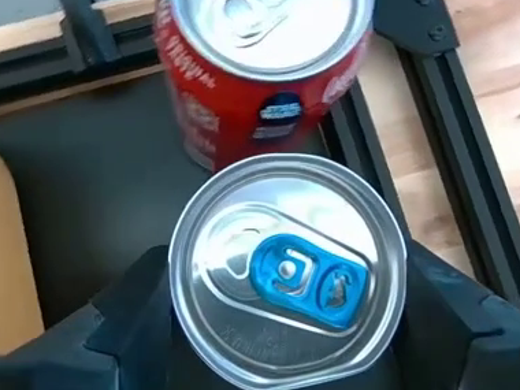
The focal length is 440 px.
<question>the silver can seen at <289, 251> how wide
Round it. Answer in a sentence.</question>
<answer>From the image, the width of the silver can seen at <289, 251> is estimated at 2 inches.</answer>
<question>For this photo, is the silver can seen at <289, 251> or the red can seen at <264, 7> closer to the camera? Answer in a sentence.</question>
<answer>Of the silver can seen at <289, 251> and the red can seen at <264, 7>, the camera is closer to the silver can.</answer>
